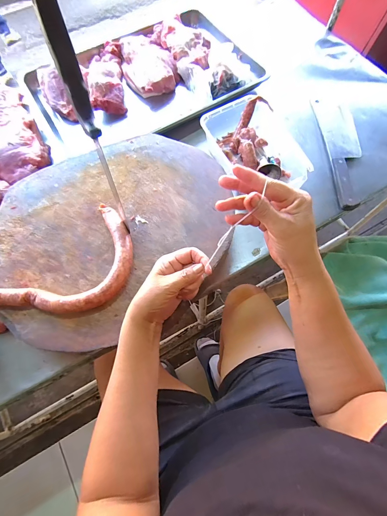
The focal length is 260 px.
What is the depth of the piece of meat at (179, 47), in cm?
75.4
